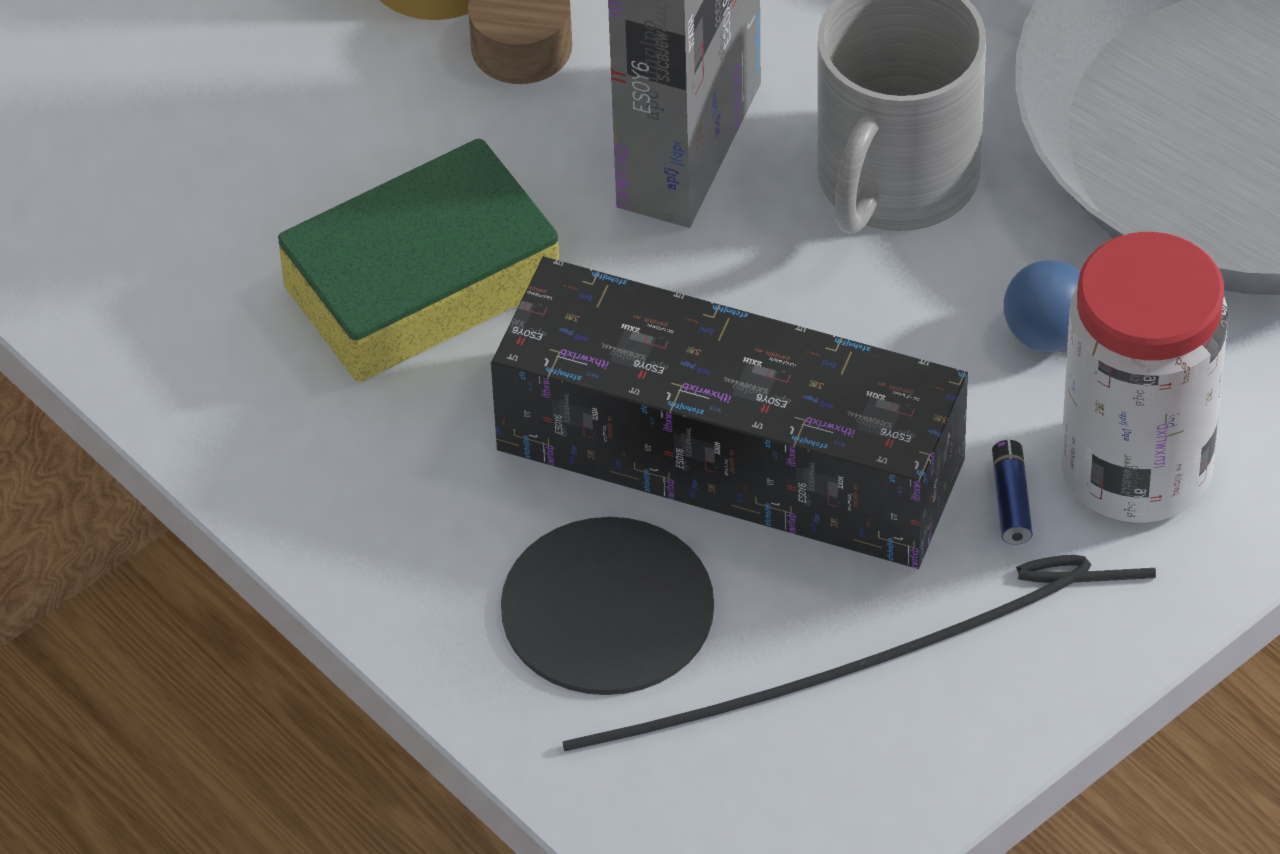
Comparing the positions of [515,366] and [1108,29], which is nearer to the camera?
[515,366]

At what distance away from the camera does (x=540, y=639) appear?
2497 millimetres

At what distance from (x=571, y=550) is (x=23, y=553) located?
1004mm

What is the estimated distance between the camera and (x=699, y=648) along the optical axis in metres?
2.49

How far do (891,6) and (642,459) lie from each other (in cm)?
26.3

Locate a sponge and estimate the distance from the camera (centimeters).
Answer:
[416, 259], 258.9 centimeters

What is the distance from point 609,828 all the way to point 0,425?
101.3cm

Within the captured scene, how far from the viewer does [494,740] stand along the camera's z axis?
8.099ft

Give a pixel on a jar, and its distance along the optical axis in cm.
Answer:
[1143, 377], 244.2 cm

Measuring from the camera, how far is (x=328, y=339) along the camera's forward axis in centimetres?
260.0

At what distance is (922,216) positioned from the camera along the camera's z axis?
2.64 meters

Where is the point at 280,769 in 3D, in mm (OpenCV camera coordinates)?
(-223, 213, 3452)

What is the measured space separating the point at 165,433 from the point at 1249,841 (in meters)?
1.05

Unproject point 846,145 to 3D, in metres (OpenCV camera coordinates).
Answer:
(0.096, -0.130, 2.574)

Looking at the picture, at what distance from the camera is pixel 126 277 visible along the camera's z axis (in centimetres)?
263.5

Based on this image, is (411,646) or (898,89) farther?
(898,89)

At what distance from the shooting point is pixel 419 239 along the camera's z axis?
259.6cm

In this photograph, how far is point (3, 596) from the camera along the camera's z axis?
3480mm
